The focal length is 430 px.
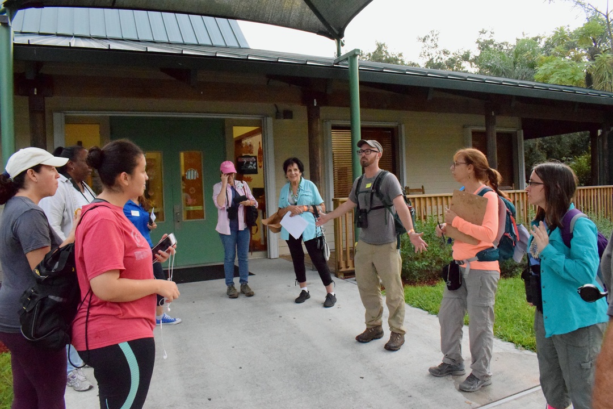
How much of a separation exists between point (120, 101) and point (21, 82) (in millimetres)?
1517

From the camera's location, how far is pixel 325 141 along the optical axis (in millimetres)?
8766

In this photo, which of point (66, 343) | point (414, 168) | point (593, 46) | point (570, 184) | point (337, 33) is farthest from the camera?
point (593, 46)

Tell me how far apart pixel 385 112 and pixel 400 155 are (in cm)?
99

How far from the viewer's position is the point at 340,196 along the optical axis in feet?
30.0

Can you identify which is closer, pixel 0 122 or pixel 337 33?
pixel 0 122

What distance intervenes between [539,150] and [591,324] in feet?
77.3

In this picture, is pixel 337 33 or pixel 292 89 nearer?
pixel 337 33

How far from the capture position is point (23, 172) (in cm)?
222

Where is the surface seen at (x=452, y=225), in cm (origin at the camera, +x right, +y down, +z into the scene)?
(106, 15, 315)

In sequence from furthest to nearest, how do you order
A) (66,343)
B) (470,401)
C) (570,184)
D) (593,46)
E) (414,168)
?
(593,46) → (414,168) → (470,401) → (570,184) → (66,343)

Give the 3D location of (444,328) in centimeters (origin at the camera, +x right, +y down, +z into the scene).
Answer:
(103, 92, 324)

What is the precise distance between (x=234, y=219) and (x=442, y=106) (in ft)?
16.9

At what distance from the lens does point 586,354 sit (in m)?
2.21

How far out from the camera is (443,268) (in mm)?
3258

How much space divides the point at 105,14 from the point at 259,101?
3956 mm

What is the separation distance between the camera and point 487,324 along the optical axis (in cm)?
304

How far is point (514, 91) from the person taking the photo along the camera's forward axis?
802cm

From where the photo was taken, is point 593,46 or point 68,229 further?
point 593,46

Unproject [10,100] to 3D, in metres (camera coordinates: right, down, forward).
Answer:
(-2.67, -0.94, 3.91)

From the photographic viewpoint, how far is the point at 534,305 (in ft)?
8.16

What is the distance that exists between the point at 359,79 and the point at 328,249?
9.05 ft

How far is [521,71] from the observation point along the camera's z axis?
82.7ft
